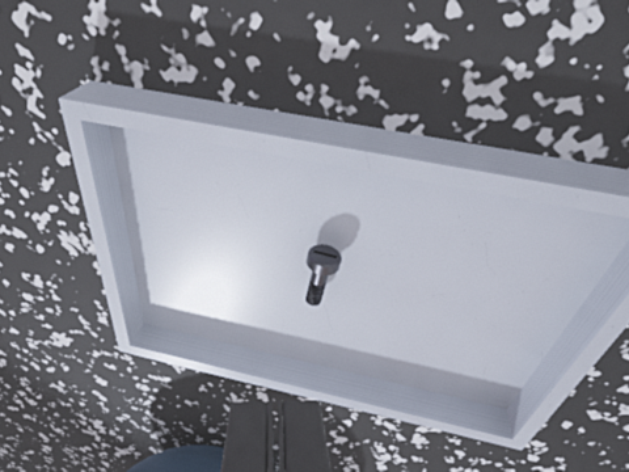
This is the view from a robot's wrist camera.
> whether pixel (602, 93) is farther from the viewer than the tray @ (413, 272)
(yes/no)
no
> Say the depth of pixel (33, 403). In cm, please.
26.5 centimeters
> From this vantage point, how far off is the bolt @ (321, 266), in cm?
13.9 centimeters
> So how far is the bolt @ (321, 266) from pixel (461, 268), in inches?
1.8 inches
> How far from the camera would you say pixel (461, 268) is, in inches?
5.7 inches
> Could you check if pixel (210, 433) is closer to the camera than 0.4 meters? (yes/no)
yes
